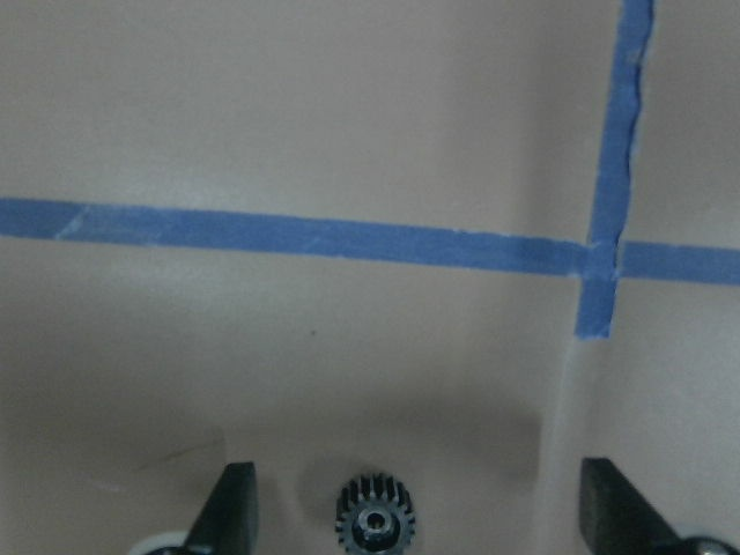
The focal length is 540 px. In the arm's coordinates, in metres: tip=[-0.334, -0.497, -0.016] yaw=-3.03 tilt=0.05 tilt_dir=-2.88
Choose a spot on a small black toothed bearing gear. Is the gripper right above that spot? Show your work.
Small black toothed bearing gear: pixel (376, 519)
Going straight down, the gripper lands at: (414, 471)
Offset right in the picture ≈ -0.012 m
Offset up in the picture ≈ -0.008 m
Picture right, in the arm's axes = (cos(yaw), sin(yaw)) = (cos(-3.03), sin(-3.03)) = (-0.994, -0.111)
Picture up, in the arm's axes = (-sin(yaw), cos(yaw)) = (0.111, -0.994)
Move = offset right × picture right + offset up × picture up = -0.012 × (-0.994, -0.111) + (-0.008) × (0.111, -0.994) = (0.011, 0.009) m
New position = tip + move = (-0.334, -0.497) + (0.011, 0.009) = (-0.323, -0.488) m
Length of the move = √(0.011² + 0.009²) = 0.014 m
Lined up (within 0.02 m)? 0.014 < 0.02, so yes
